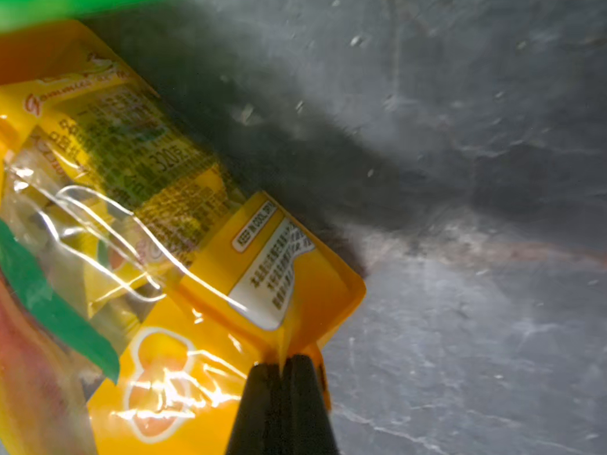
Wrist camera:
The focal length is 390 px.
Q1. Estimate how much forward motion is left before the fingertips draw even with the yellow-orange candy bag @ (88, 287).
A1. 24 millimetres.

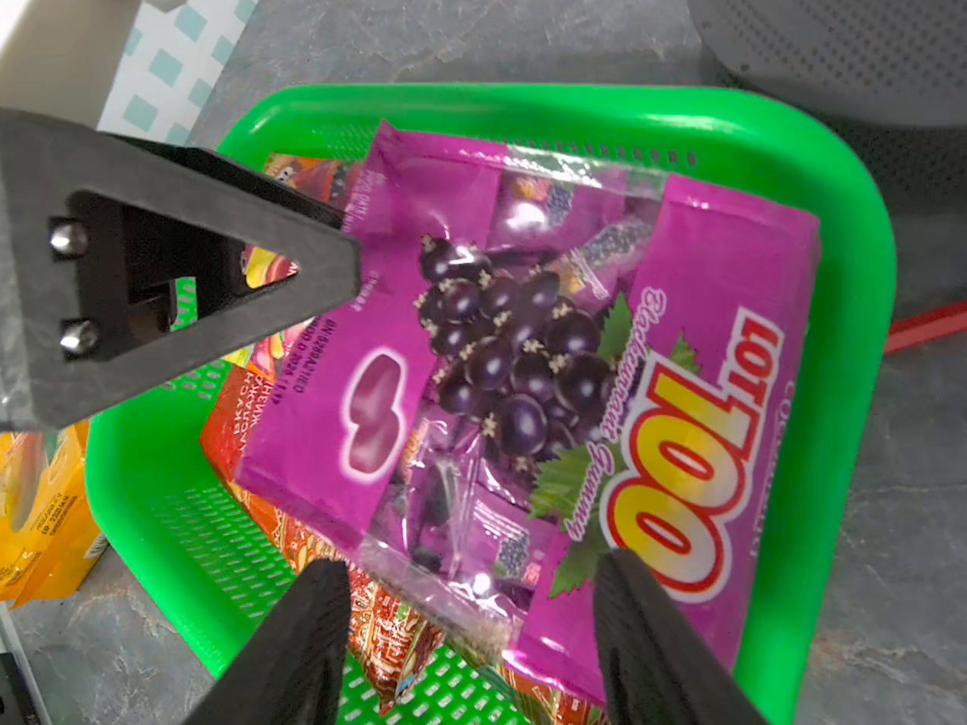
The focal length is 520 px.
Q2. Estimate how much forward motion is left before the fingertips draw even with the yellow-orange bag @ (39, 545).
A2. 203 millimetres.

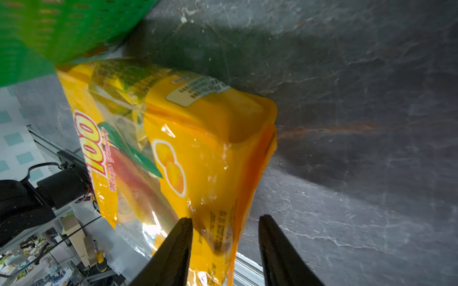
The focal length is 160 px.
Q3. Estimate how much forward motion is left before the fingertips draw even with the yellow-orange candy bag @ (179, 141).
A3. 6 millimetres.

